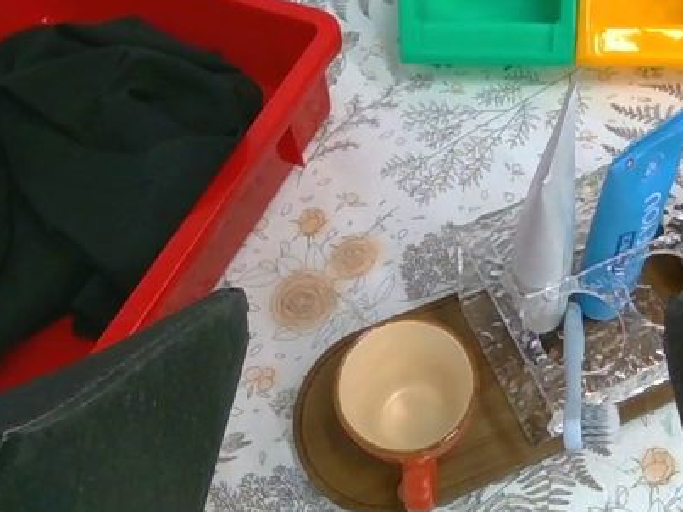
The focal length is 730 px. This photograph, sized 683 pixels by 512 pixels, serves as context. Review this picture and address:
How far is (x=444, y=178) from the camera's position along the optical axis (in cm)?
47.6

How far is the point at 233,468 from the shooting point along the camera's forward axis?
16.03 inches

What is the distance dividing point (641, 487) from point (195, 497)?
0.30m

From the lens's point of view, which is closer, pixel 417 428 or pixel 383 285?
pixel 417 428

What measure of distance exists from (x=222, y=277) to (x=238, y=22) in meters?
0.17

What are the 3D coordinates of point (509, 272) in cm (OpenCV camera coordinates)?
(7.4, 0.7, 31.6)

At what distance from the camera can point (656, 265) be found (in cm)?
33.2

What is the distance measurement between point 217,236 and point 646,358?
248mm

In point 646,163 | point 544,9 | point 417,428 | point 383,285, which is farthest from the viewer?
point 544,9

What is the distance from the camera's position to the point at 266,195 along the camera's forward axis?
1.550ft

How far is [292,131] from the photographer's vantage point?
0.45 meters

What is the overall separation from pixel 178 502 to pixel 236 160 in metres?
0.30

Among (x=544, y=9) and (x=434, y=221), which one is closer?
(x=434, y=221)

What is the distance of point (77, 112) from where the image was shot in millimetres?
463

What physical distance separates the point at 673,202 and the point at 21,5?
1.619 feet

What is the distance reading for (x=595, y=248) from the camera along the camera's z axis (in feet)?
1.02

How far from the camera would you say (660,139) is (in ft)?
0.87

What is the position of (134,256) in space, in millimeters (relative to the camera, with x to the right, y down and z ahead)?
(-105, 0, 403)

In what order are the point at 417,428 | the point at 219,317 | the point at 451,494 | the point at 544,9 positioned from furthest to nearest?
the point at 544,9 → the point at 451,494 → the point at 417,428 → the point at 219,317

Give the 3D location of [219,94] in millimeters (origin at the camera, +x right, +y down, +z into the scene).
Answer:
(-72, -98, 454)

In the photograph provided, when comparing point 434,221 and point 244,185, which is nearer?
point 244,185

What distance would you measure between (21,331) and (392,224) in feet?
0.70

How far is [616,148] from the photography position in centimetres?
46.7
